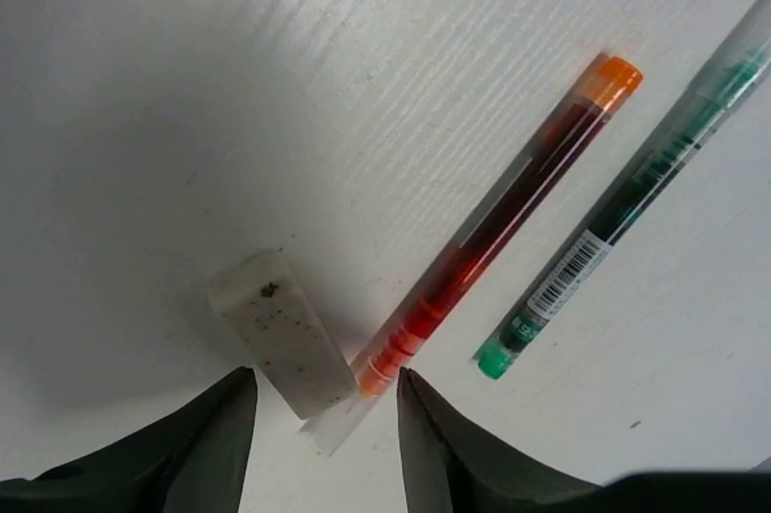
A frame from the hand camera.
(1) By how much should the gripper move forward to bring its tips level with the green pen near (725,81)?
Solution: Still 5.4 cm.
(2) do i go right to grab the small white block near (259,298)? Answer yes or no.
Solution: no
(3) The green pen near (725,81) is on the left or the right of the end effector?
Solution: Looks like right.
